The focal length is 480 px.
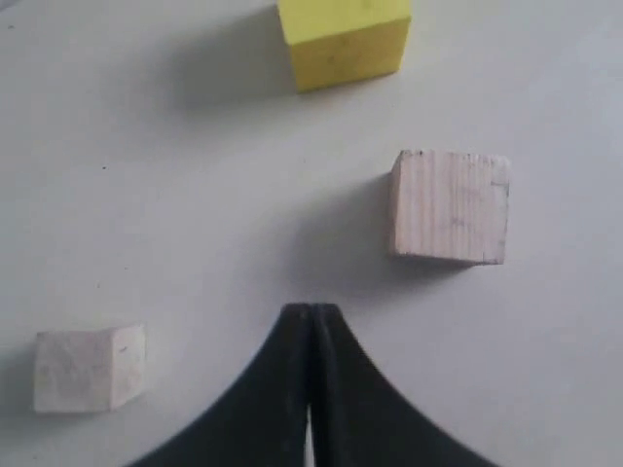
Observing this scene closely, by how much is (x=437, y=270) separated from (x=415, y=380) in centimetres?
6.0

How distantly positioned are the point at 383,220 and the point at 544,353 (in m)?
0.109

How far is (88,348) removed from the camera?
23.2cm

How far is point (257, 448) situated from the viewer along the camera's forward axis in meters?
0.061

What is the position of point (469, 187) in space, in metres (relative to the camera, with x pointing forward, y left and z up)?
(0.221, -0.073, 0.011)

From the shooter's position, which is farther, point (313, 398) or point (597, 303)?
point (597, 303)

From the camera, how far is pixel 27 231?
0.925ft

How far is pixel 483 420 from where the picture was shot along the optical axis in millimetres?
253

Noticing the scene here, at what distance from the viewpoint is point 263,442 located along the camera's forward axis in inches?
2.48

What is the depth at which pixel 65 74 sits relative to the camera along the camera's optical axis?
29.2 cm

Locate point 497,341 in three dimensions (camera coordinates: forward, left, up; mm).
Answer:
(257, -100, -69)

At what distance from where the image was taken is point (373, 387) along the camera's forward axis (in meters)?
0.080

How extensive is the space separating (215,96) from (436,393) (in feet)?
0.681

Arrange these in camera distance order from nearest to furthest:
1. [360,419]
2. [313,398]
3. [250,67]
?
[360,419] < [313,398] < [250,67]

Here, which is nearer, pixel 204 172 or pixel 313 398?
pixel 313 398

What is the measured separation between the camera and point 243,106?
0.282m

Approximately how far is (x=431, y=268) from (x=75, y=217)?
8.12 inches

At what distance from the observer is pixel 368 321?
0.863 ft

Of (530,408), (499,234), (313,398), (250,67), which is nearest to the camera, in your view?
(313,398)

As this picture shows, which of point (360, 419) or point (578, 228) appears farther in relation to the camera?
point (578, 228)

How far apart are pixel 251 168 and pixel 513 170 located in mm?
147

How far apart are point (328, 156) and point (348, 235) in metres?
0.048

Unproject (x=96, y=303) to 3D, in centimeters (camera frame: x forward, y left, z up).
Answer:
(27.4, 12.1, -5.2)
